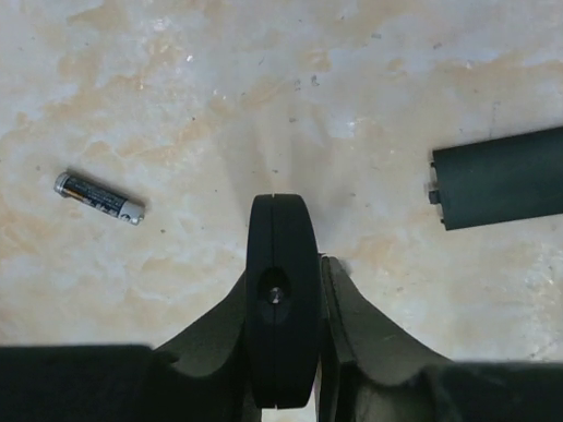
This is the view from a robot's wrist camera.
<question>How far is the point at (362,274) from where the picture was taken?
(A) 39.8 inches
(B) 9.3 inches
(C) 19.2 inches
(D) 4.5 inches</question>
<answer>B</answer>
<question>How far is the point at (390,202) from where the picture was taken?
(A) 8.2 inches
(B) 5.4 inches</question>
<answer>A</answer>
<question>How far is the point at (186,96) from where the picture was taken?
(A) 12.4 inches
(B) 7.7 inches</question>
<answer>B</answer>
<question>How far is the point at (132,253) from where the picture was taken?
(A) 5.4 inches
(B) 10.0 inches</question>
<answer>B</answer>
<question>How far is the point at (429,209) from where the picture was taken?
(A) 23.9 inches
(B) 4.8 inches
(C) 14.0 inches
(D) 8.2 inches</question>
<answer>D</answer>
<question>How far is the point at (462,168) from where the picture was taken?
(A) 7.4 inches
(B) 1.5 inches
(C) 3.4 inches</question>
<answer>A</answer>
